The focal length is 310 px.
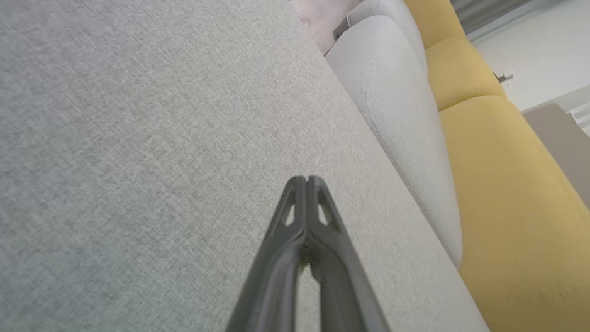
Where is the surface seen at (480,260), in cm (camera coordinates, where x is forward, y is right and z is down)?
(81.0, 50.4, 25.7)

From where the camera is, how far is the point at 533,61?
2024 millimetres

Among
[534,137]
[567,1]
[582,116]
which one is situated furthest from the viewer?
[567,1]

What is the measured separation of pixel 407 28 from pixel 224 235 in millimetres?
2074

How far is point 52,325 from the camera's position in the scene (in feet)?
0.339

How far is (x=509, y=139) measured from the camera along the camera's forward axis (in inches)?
44.61

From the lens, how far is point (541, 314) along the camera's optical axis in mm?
698

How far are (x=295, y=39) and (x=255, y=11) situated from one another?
6.5cm

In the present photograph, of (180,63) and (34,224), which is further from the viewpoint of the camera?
(180,63)

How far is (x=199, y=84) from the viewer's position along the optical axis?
188mm

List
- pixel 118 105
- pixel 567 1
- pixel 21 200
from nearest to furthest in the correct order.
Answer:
pixel 21 200
pixel 118 105
pixel 567 1

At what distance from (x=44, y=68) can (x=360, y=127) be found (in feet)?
1.071

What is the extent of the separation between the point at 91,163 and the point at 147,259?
46mm

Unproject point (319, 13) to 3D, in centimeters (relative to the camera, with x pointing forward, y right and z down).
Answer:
(168.7, 13.7, -84.8)

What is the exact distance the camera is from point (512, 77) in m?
2.023

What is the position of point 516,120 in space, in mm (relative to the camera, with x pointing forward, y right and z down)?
(1240, 927, -192)

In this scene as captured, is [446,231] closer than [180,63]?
No

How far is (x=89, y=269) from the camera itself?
0.116 m

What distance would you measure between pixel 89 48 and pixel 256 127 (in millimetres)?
103

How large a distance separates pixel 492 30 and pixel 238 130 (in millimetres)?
3592

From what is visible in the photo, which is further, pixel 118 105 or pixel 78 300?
pixel 118 105

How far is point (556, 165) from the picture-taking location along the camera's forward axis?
98.0 cm

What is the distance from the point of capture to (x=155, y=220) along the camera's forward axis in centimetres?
13.9
